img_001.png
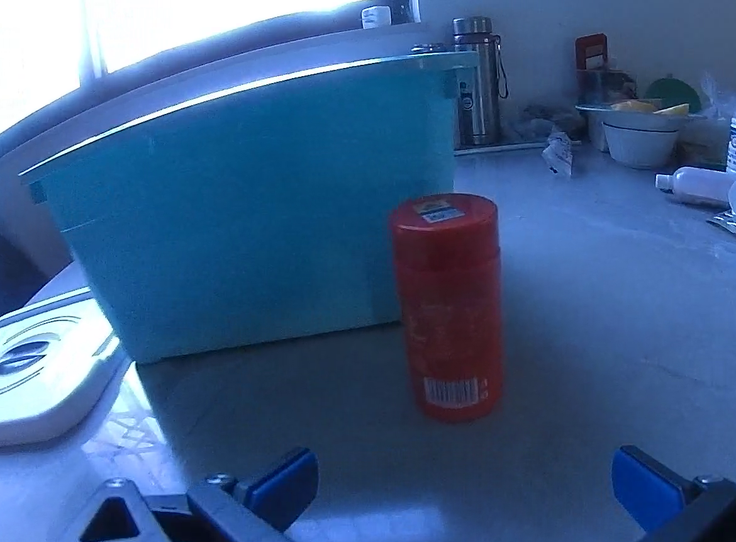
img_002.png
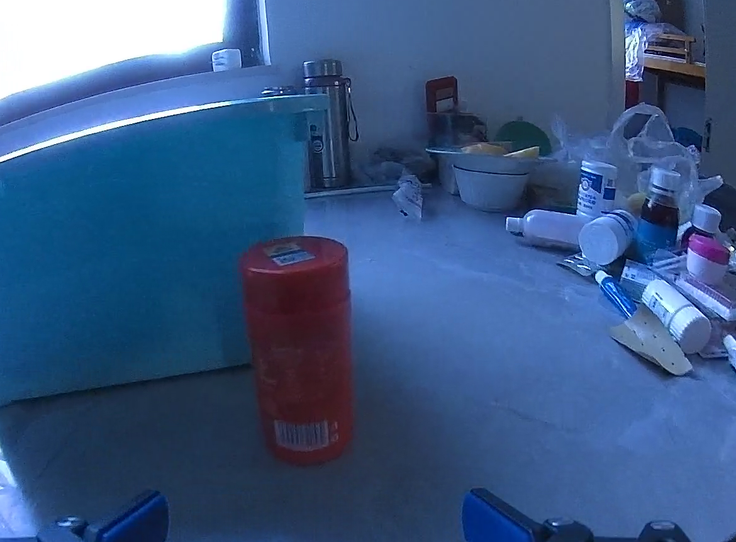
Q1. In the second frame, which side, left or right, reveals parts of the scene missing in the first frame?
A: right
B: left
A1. A

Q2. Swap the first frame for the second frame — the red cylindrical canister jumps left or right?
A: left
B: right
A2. A

